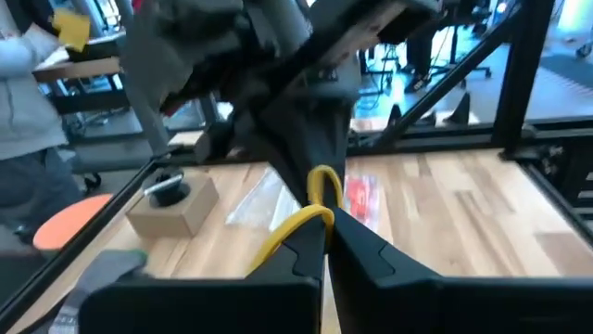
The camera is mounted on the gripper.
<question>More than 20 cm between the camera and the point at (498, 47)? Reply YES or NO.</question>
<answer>YES</answer>
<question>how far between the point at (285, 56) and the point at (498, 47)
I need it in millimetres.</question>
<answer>It comes to 459 mm.</answer>
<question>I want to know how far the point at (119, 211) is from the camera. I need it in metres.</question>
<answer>Looks like 0.57 m.</answer>
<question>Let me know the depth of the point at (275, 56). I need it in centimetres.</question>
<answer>About 16 cm.</answer>
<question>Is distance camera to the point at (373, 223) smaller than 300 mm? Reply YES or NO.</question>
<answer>NO</answer>
